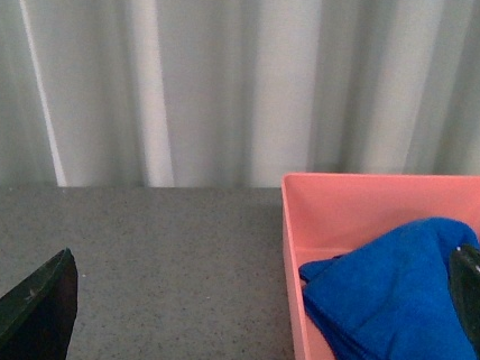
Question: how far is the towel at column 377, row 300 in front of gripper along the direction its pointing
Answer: About 21.2 cm

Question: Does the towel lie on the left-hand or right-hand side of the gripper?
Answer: Right

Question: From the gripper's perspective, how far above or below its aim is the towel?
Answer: Down 24.5 cm

